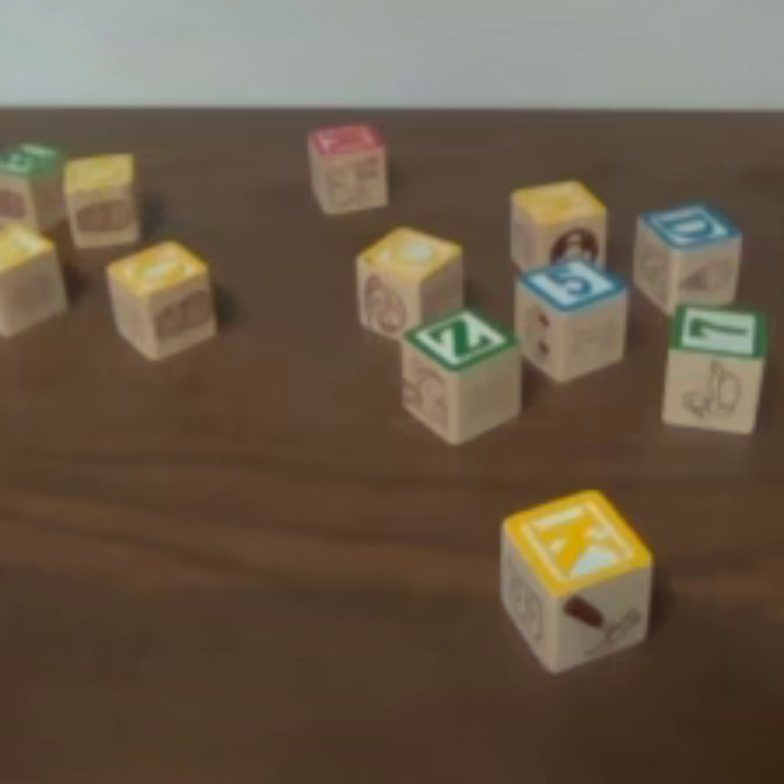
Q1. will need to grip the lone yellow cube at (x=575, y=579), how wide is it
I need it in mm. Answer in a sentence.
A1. The span of the lone yellow cube at (x=575, y=579) from edge to edge is 43 mm.

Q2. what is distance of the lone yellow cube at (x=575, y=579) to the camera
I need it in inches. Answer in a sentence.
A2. The camera sees the lone yellow cube at (x=575, y=579) at a depth of 11.4 in.

